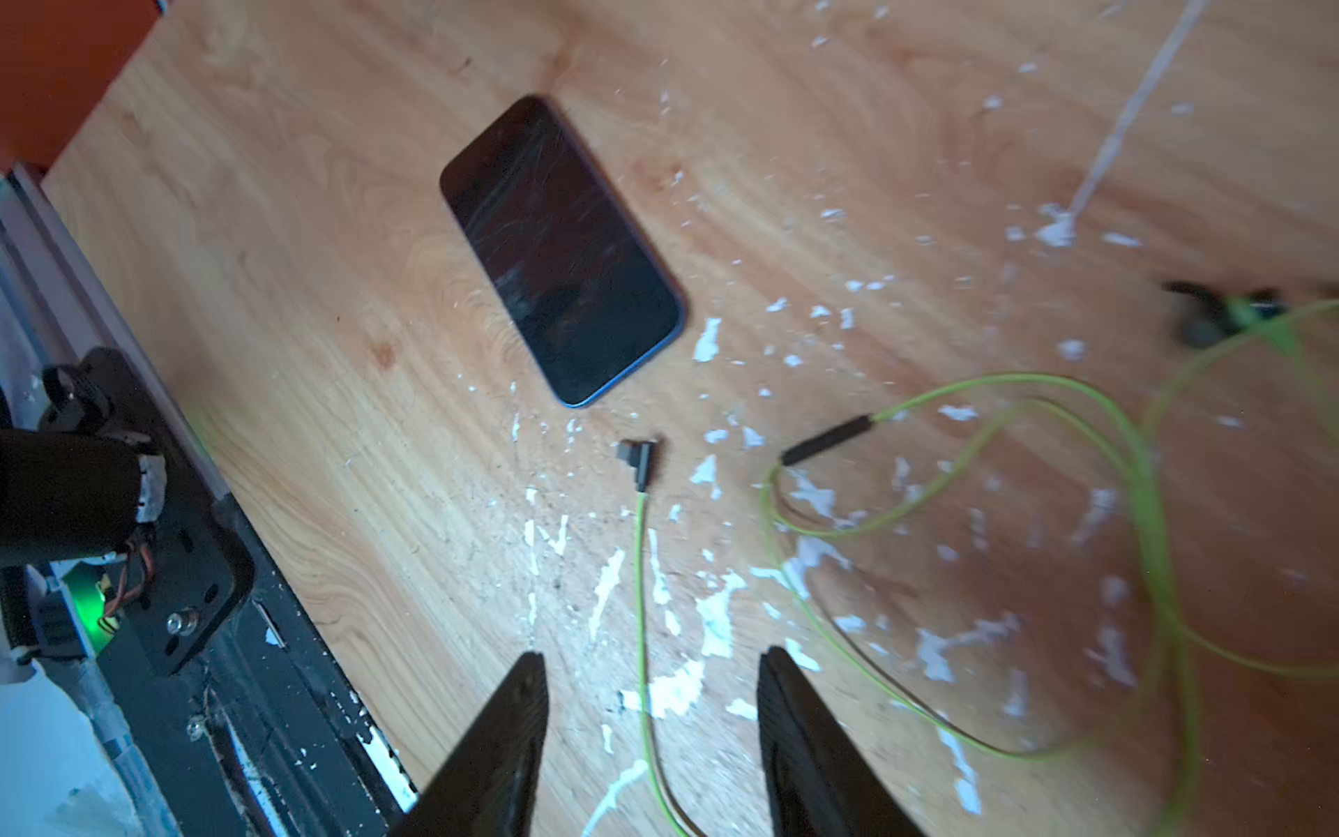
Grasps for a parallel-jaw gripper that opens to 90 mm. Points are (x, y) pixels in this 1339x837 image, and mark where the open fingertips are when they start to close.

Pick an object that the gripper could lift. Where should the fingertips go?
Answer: [[494, 317], [645, 211]]

